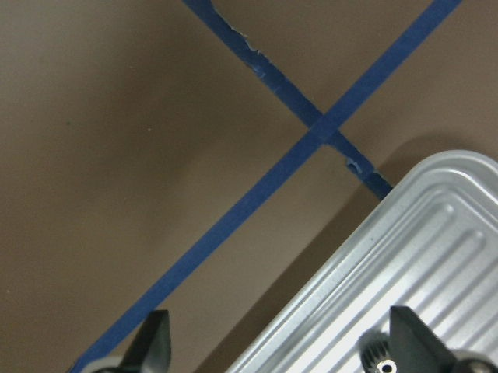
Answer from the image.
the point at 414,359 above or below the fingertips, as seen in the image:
below
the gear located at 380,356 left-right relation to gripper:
right
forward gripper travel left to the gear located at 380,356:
0.6 inches
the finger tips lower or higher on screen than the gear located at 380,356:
higher
